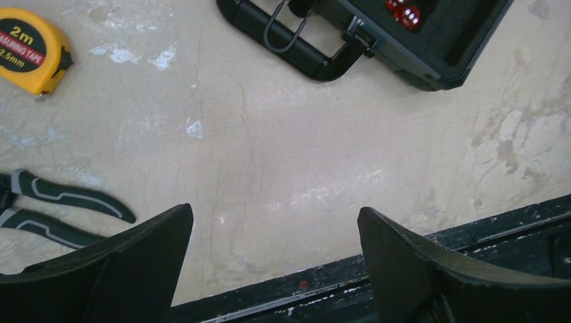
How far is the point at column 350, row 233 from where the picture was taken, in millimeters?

340mm or so.

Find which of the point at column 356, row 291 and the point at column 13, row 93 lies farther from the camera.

The point at column 356, row 291, by depth.

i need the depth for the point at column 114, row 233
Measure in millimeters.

Estimated at 283mm.

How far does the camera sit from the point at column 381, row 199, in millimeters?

Close to 340mm.

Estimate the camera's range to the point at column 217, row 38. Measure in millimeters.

Maybe 272mm.

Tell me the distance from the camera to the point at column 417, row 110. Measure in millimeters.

Depth: 330mm.

